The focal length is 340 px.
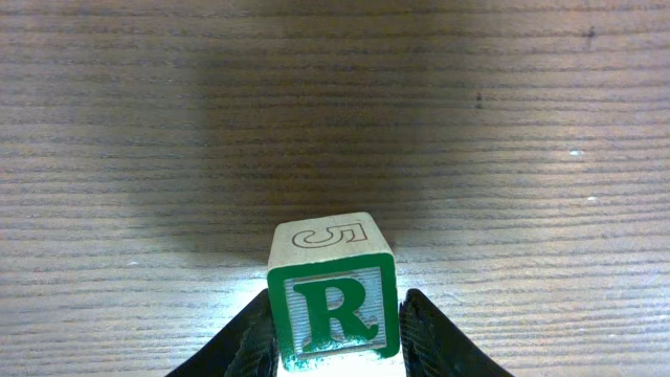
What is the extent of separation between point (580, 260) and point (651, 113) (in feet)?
0.17

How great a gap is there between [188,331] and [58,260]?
0.04 metres

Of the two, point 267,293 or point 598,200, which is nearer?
point 267,293

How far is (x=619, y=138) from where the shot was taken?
0.11 metres

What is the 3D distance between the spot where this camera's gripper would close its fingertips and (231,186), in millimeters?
47

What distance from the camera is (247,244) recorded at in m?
0.11

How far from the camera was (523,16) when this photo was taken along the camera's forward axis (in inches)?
3.86

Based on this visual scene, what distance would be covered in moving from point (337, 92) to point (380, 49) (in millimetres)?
17

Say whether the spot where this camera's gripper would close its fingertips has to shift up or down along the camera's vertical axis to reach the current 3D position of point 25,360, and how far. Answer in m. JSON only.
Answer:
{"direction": "down", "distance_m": 0.022}

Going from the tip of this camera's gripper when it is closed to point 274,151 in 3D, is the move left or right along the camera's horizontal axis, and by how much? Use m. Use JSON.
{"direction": "left", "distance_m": 0.018}

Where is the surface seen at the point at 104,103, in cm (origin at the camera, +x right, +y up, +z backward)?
(-6.5, 2.4, -9.3)

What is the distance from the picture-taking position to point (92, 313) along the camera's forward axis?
0.11 m

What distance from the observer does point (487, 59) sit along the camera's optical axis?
100 millimetres

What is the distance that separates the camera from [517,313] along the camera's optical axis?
12.3 cm

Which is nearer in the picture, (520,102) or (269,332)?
(269,332)

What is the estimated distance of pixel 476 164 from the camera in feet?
0.35

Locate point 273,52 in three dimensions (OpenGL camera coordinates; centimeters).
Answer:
(-1.8, 3.8, -9.4)

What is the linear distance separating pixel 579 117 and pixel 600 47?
0.069 feet

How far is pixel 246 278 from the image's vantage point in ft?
0.36

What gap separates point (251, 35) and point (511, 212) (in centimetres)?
9.8

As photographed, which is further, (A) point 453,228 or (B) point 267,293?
(A) point 453,228

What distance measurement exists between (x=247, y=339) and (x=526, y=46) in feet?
0.36

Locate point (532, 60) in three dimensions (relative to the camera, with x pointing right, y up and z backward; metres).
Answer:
(0.059, 0.039, -0.102)

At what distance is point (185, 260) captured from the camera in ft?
0.35

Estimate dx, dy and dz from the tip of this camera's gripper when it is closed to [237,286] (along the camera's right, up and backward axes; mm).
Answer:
(-32, 2, -15)
